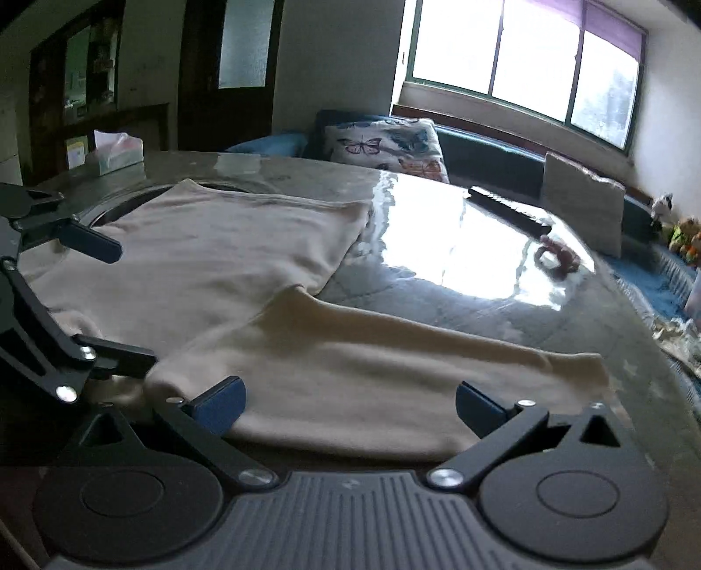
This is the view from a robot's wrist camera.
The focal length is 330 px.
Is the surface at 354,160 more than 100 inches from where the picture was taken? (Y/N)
N
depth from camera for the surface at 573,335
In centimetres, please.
23.6
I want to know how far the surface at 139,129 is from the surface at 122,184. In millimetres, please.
2500
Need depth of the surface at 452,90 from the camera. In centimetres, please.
203.3
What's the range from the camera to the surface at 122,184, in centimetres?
44.5
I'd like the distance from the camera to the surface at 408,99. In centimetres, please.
213.3
